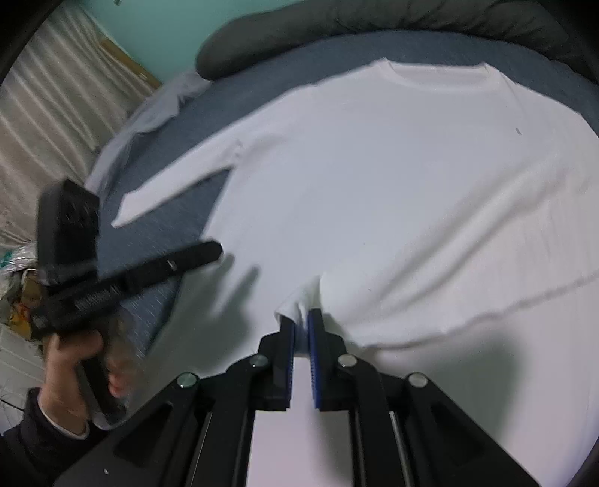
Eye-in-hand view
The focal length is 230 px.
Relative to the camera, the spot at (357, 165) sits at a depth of 19.1 cm.
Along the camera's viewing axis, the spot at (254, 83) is 49.5 cm out.
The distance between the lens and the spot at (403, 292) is 12.6 cm.
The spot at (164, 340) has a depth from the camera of 20.1 cm.
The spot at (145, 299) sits 24.5 cm from the camera.
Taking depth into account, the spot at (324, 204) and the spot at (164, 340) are 20.8 cm apart.
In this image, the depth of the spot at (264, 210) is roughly 21.4 cm.
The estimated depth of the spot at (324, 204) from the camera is 18.6 cm.
